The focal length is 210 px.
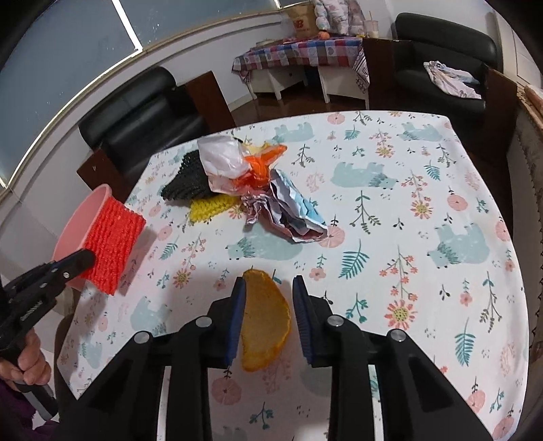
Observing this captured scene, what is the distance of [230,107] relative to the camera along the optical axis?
5.964ft

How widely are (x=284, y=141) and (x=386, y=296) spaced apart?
218mm

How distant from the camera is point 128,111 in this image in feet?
3.441

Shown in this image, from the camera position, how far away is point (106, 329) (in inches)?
6.49

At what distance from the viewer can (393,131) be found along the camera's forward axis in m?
0.210

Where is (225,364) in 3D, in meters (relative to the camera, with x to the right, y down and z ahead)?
(-0.016, 0.048, 0.062)

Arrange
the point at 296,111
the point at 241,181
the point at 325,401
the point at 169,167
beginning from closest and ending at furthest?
the point at 325,401, the point at 241,181, the point at 169,167, the point at 296,111

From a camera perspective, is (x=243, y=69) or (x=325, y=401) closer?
(x=325, y=401)

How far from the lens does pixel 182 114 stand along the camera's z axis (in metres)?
1.137

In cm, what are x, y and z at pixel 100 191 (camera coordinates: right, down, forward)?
(-36.4, -8.4, 33.4)

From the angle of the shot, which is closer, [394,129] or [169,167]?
[394,129]

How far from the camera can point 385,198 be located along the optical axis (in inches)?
6.42

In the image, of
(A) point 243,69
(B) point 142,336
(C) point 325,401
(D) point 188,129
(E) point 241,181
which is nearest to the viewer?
(B) point 142,336

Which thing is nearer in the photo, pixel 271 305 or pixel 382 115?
pixel 271 305

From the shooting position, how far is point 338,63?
38.80 inches

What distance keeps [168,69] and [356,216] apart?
1931 millimetres

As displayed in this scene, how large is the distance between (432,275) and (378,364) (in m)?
0.091

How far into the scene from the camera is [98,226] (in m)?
0.162

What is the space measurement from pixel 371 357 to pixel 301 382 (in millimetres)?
63

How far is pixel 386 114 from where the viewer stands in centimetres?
22.0

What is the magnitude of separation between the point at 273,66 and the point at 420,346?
1.905 metres

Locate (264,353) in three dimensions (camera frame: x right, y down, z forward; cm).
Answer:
(-0.3, 7.4, 11.0)

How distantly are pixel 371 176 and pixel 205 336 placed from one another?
7.50 inches
